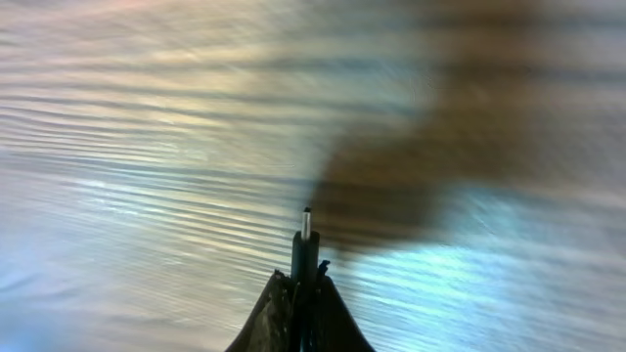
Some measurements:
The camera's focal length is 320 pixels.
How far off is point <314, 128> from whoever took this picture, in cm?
9.0 centimetres
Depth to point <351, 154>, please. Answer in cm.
8.9 centimetres
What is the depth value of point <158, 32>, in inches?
3.7 inches
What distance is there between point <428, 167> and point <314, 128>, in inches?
1.3 inches
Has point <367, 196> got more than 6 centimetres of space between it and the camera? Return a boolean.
True
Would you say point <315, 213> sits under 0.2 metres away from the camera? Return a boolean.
True
